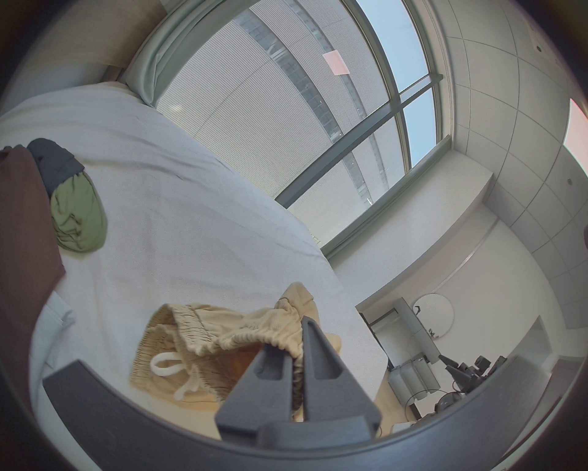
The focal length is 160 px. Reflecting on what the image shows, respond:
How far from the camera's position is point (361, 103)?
1.143 meters

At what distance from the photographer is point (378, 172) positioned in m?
1.726

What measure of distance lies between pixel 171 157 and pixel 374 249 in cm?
212.7

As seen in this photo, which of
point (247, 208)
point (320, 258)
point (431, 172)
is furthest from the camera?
point (431, 172)

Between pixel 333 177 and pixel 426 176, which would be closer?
pixel 333 177

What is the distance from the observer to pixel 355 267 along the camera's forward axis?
1.962 metres

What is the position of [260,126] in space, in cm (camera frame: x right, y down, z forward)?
(-24.6, -82.8, 104.0)

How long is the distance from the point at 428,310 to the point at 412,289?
0.409 meters

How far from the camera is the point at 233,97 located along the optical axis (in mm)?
815

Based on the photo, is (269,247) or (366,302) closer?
(269,247)

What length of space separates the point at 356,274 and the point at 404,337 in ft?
4.169

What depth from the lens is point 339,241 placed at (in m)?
2.035

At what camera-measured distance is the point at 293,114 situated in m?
1.059

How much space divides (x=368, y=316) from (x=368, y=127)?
2.541 meters

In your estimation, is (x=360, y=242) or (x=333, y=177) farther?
(x=360, y=242)

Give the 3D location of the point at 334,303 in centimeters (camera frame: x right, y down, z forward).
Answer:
(21.5, 35.5, 78.1)

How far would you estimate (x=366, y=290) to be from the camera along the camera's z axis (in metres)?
1.795

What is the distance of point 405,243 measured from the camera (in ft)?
5.573

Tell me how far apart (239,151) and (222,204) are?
77.9 centimetres

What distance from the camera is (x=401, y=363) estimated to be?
1607 millimetres

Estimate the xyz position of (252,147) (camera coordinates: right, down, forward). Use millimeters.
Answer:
(-321, -699, 1135)

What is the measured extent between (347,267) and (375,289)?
17.89 inches

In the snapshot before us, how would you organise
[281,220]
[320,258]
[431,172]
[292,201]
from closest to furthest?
[281,220] → [320,258] → [292,201] → [431,172]
